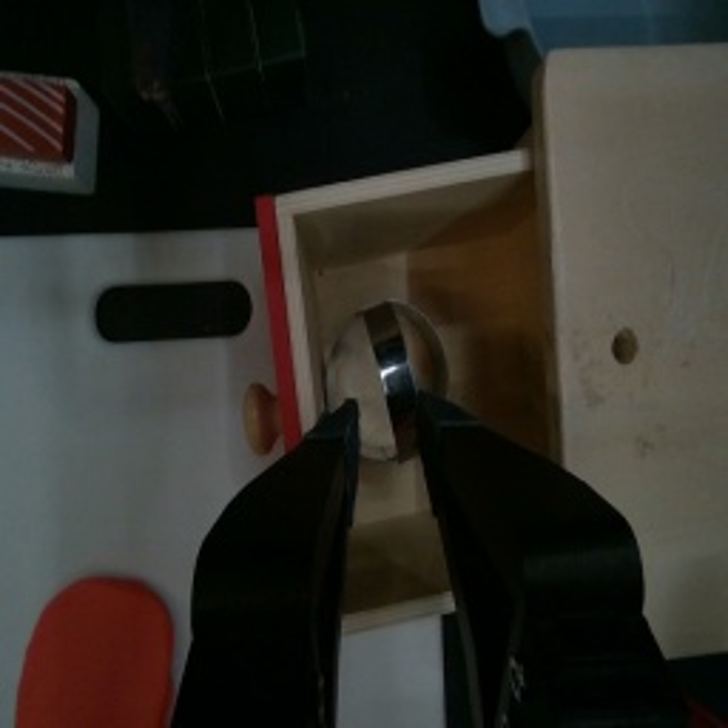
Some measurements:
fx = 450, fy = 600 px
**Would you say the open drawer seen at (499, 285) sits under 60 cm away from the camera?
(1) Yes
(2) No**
1

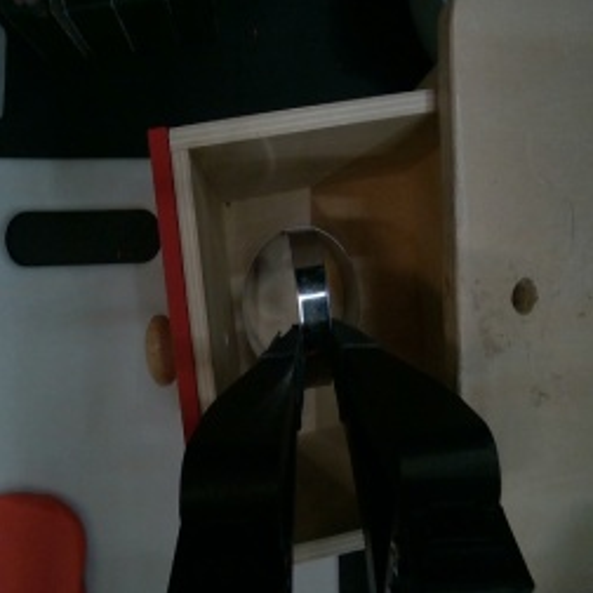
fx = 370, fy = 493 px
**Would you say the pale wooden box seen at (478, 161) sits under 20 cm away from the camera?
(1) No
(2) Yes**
2

